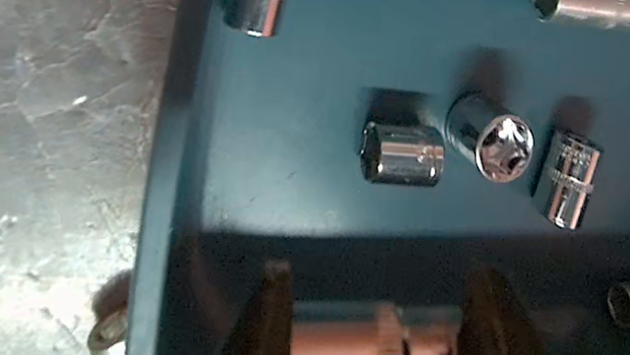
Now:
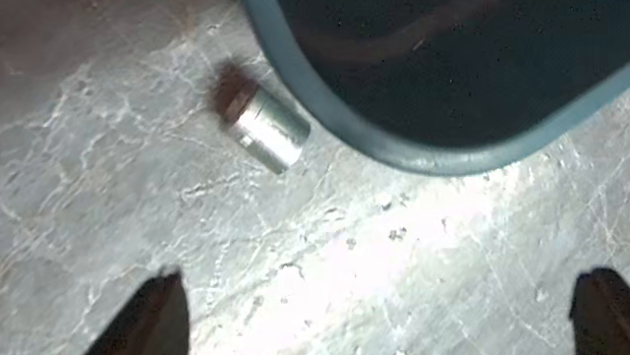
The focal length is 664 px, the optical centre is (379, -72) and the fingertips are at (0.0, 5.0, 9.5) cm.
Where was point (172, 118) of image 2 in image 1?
[57, 299]
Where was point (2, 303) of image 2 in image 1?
out of view
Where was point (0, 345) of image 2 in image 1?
out of view
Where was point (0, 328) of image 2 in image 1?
out of view
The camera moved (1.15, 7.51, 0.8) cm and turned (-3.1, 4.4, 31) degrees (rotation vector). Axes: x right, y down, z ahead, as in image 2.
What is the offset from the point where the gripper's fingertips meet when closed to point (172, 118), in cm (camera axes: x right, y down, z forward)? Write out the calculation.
In image 1: (57, 299)
Lens distortion: small
With the camera's turn undone = (57, 299) rotated by (3.1, -4.4, -31) degrees = (237, 388)
Parallax in y = 388 - 118 = 270 px
Pixels from centre = 388 - (-72) = 460 px
Depth = (focal length · move down - pixels from centre · move ahead) / parallax = (664 · 7.51 - 460 · 0.8) / 270 = (4986.64 - 368) / 270 = 4618.64 / 270 = 17.1 cm
Right of the camera ≈ -5.3 cm
Down from the camera ≈ 4.6 cm
From the fingertips = (right, down, depth) - fingertips = (-5.3, 4.6, 17.1) - (0.0, 5.0, 9.5) = (-5.3, -0.4, 7.6) cm
Between the fingers? no
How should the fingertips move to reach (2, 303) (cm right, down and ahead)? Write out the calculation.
In image 1: out of view, so can't triangulate
Depth by eye ≈ 15.7 cm
Right of the camera ≈ -9.0 cm
Down from the camera ≈ 8.3 cm
From the fingertips = (right, down, depth) - fingertips = (-9.0, 8.3, 15.7) - (0.0, 5.0, 9.5) = (-9.0, 3.3, 6.2) cm
Between the fingers? no
